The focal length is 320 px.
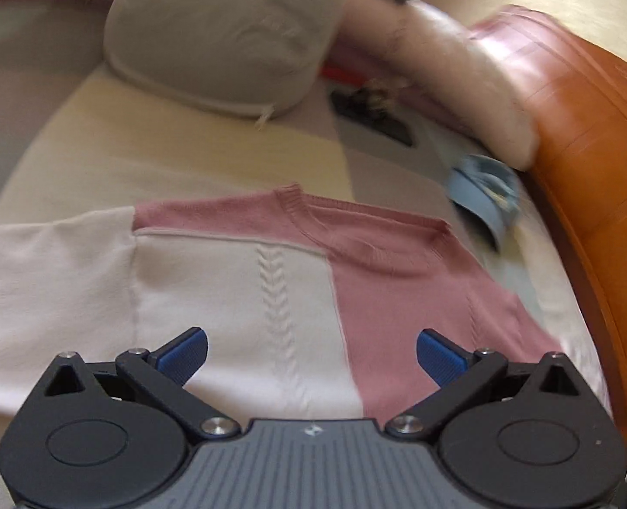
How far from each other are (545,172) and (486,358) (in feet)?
3.33

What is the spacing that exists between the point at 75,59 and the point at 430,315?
53.4 cm

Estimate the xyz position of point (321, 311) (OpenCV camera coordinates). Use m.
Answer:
(0.006, 0.046, 0.257)

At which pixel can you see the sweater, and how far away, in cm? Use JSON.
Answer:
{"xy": [273, 292], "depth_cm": 24.6}

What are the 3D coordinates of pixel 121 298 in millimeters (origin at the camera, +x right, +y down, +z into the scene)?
(-125, 29, 182)

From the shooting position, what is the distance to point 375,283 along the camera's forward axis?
0.30m

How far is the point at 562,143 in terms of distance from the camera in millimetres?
745

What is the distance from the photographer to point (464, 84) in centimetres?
58.0

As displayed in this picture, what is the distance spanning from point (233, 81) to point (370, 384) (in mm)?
336

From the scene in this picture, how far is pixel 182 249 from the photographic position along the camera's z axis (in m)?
0.23

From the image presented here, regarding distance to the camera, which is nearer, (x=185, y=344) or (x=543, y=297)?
(x=185, y=344)

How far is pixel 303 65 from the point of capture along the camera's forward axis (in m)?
0.35

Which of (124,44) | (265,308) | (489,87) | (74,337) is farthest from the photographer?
(489,87)

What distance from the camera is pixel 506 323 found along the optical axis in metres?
0.36

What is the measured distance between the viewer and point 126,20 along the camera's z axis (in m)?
0.26

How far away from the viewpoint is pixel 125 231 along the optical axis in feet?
0.66

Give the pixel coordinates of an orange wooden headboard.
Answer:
[611, 206]

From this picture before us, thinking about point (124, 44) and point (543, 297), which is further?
point (543, 297)

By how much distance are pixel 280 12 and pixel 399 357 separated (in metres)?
0.42
